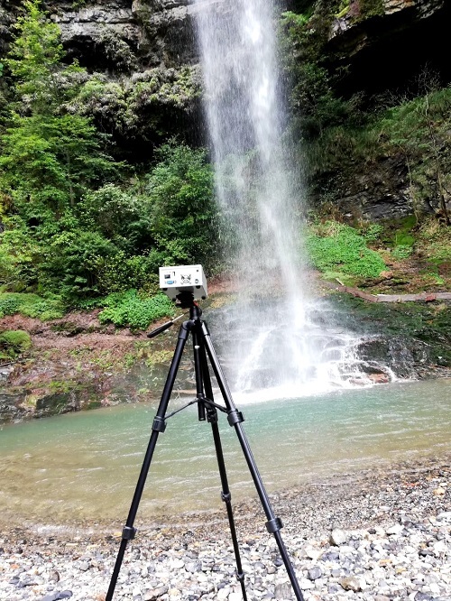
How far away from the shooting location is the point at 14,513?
3.28 meters

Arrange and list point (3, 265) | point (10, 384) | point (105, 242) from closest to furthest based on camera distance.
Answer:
1. point (10, 384)
2. point (3, 265)
3. point (105, 242)

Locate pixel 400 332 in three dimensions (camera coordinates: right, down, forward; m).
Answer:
(3.95, 0.72, 8.14)

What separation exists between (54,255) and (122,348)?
16.4ft

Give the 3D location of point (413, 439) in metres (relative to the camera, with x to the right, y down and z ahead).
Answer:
(2.00, 1.48, 3.85)

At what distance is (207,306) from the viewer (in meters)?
11.2

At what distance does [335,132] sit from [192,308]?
55.3ft

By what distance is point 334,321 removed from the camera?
932 cm

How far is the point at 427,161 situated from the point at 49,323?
45.4ft

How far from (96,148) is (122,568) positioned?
59.5 feet

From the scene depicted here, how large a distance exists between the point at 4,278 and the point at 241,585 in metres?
12.7

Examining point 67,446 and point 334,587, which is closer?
point 334,587

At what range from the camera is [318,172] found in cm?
1586

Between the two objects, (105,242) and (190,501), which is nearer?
(190,501)

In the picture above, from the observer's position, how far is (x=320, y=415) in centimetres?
527

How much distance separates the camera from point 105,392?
8.36m

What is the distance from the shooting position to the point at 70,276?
39.6 feet

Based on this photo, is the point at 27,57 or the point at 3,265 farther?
the point at 27,57

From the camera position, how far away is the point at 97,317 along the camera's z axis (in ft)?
37.6

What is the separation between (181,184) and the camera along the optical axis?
531 inches

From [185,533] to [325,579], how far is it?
1.14 meters

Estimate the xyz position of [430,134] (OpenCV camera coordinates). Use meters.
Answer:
(7.01, -5.66, 12.36)

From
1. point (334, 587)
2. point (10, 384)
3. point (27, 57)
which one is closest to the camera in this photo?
point (334, 587)
